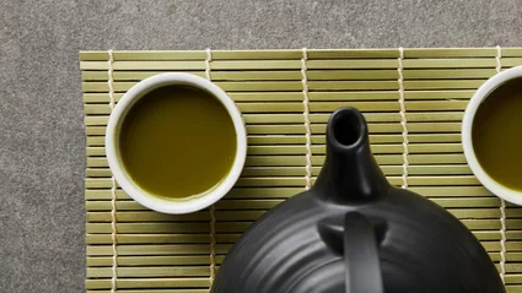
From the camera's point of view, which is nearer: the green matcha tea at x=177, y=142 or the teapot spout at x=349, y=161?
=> the teapot spout
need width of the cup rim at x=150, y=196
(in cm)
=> 6.6 cm
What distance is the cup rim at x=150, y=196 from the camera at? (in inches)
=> 22.5 in
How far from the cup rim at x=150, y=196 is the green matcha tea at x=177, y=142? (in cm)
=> 2.8 cm
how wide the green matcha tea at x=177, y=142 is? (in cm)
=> 5.6 cm
